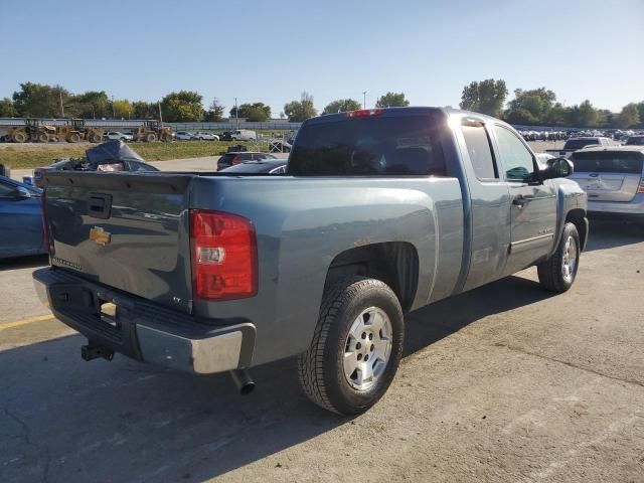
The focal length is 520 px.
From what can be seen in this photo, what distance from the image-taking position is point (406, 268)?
3.62 meters

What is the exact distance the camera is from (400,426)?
3162 millimetres

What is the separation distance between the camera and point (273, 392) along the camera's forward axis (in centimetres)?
361

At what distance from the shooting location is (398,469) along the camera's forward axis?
8.96 feet

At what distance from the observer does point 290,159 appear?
5.12 m

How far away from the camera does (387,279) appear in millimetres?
3695

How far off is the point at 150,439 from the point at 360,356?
4.37ft

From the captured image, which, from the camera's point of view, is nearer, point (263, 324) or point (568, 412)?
point (263, 324)

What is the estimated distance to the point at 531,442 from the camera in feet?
9.75

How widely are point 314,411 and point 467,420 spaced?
0.96m

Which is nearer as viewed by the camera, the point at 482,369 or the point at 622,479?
the point at 622,479

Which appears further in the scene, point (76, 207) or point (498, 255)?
point (498, 255)

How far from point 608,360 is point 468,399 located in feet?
4.72

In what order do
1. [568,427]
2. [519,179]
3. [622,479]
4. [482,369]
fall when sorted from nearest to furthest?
[622,479] < [568,427] < [482,369] < [519,179]

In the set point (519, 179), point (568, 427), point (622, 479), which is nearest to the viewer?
point (622, 479)

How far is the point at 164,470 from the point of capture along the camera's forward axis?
8.92 ft

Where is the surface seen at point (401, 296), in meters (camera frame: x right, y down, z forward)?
(0.57, 0.39, 3.71)

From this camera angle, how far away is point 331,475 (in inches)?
106

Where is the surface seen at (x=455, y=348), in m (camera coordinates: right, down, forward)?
(1.13, 0.90, 4.40)

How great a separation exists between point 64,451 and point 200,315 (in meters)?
1.21

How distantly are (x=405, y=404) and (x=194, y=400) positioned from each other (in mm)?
1403

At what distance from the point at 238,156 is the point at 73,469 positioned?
20.6m

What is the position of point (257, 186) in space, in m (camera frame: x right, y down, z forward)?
(-0.32, -0.27, 2.59)
